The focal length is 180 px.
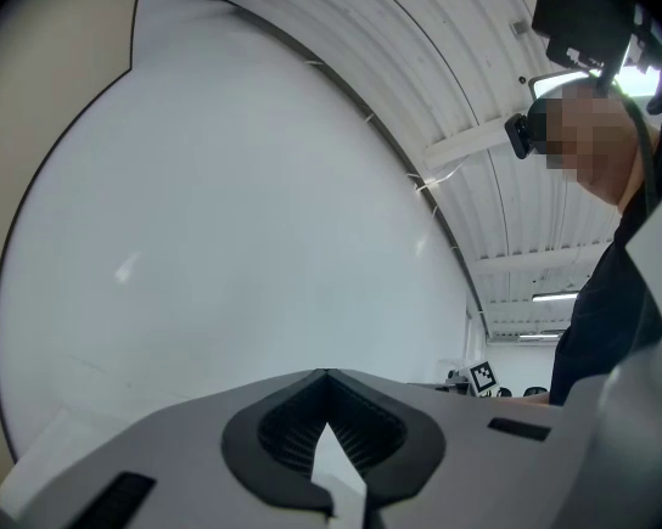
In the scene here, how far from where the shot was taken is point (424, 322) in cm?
129.2

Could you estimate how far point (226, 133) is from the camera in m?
0.536

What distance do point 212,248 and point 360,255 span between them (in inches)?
25.23

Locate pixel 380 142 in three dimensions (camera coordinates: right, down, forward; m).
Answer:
(0.392, -0.974, 1.322)

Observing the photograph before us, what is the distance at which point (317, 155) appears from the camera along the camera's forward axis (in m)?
0.814

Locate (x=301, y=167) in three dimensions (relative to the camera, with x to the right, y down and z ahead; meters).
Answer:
(-0.124, -0.416, 0.737)

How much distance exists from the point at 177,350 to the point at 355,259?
29.99 inches

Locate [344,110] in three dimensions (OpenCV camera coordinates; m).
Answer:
(0.101, -1.069, 1.082)

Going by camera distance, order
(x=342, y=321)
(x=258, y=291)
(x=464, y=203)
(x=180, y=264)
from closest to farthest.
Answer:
(x=180, y=264) < (x=258, y=291) < (x=342, y=321) < (x=464, y=203)

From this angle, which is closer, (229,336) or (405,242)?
(229,336)

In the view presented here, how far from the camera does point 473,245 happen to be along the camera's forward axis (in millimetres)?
2223

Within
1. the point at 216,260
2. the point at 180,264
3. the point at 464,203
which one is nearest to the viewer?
the point at 180,264

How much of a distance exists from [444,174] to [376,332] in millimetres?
1508

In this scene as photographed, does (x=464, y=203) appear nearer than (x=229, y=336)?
No

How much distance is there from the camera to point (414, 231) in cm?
140.2

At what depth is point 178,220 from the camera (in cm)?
41.3

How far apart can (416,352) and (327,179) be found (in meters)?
1.244

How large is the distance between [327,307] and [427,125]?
64.93 inches

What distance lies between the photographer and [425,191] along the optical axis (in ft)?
5.485

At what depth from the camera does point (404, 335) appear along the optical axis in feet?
3.530

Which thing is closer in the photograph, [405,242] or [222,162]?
[222,162]

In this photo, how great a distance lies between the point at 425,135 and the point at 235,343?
193.1cm

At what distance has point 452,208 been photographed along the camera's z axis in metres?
1.825
